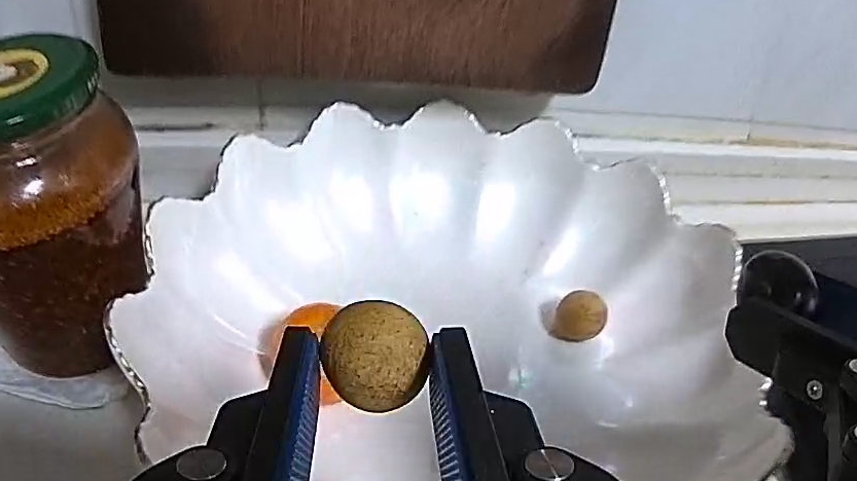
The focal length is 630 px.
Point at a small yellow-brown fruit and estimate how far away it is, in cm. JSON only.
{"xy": [371, 346], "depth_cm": 11.3}
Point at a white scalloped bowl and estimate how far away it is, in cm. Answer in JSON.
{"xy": [440, 216], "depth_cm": 35.9}
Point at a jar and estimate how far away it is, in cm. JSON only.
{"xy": [29, 160], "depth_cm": 21.1}
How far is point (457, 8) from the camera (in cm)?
30.4
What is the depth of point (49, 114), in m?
0.207
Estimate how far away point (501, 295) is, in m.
0.329
